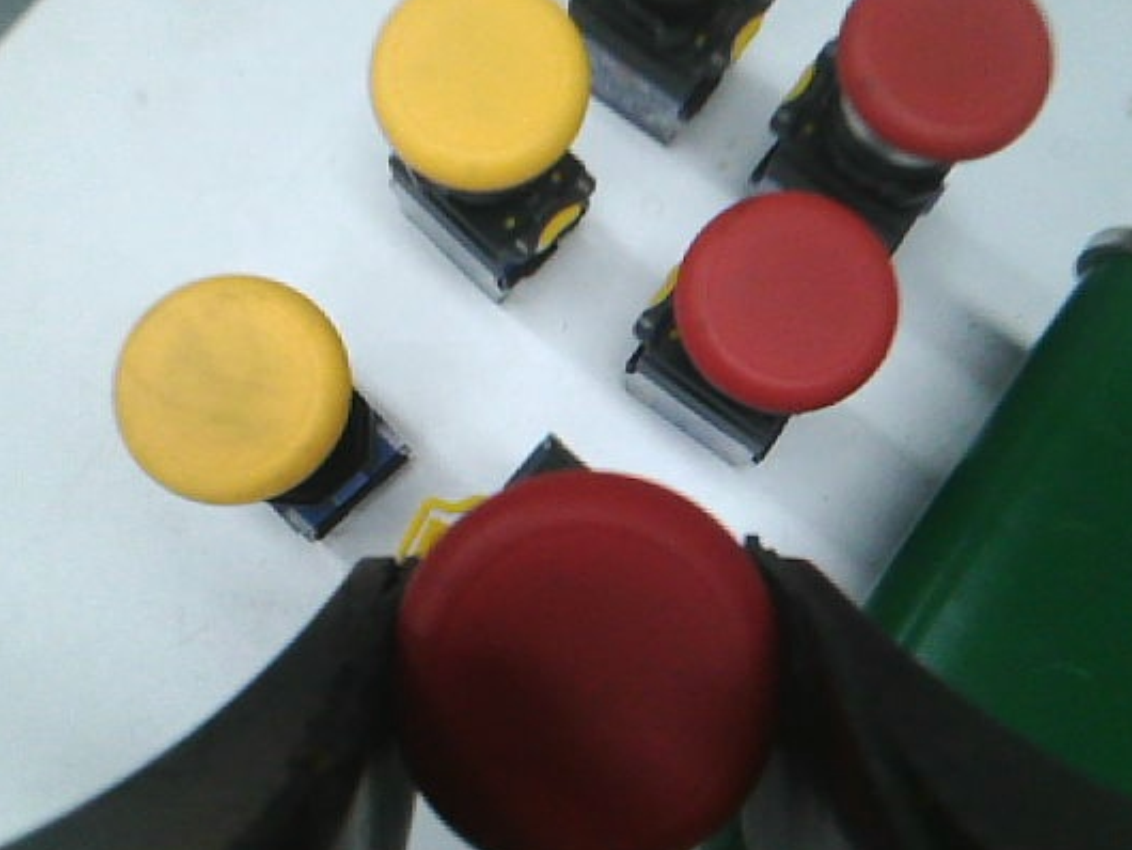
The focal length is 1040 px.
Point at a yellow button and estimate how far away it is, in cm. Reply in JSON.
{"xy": [229, 376], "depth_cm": 17.2}
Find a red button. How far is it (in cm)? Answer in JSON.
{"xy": [590, 648], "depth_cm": 10.4}
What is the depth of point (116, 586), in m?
0.238
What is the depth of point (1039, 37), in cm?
18.8
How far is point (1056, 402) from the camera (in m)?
0.186
